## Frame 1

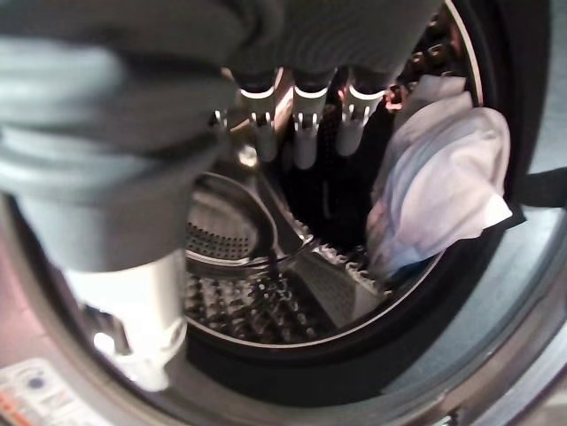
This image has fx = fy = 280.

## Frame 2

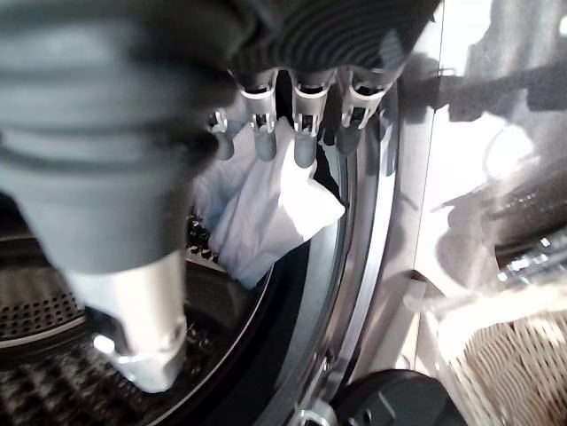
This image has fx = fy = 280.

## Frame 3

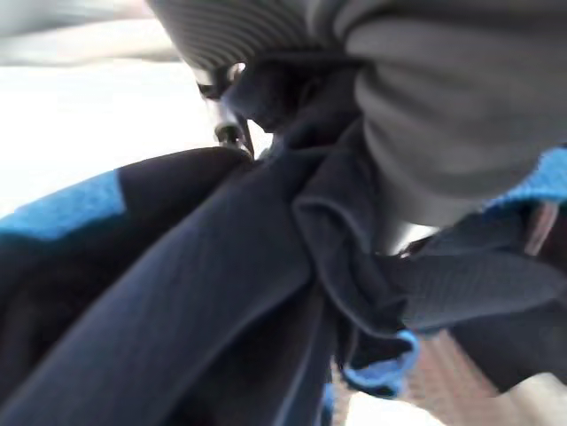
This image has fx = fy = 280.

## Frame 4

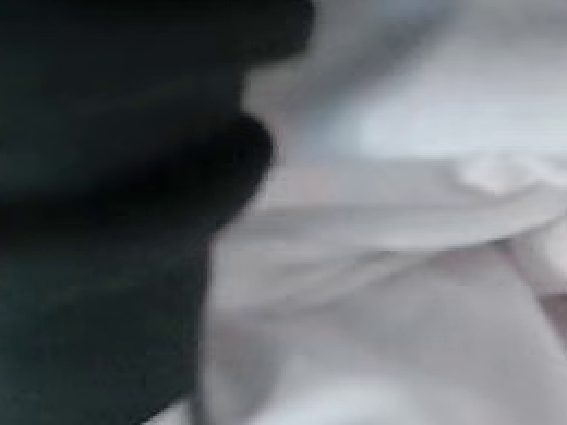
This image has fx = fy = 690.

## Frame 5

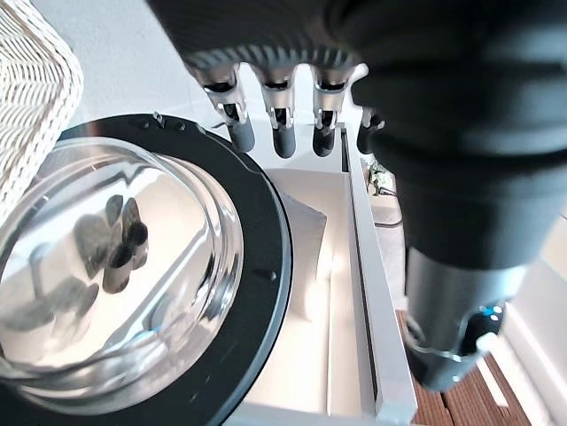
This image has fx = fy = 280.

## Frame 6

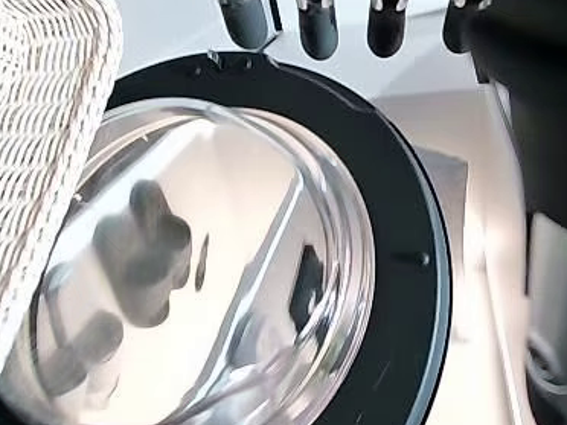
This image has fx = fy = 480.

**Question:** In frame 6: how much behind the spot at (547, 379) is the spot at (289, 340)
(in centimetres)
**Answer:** approximately 25.2 cm

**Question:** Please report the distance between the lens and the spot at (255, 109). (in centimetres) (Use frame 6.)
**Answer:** approximately 42.5 cm

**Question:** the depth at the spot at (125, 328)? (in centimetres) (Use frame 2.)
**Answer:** approximately 7.3 cm

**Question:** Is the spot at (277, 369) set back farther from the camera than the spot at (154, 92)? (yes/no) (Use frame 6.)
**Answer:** no

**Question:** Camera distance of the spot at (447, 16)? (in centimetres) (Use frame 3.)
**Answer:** approximately 3.7 cm

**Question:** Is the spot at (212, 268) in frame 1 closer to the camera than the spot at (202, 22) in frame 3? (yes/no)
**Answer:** no

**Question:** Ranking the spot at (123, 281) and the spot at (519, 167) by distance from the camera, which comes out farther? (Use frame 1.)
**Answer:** the spot at (519, 167)

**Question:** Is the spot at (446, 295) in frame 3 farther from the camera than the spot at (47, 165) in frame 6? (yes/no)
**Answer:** no

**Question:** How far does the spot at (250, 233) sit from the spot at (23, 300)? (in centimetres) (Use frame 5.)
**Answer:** approximately 22.6 cm

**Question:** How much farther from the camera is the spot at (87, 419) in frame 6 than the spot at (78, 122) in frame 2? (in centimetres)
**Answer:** 28.1 cm

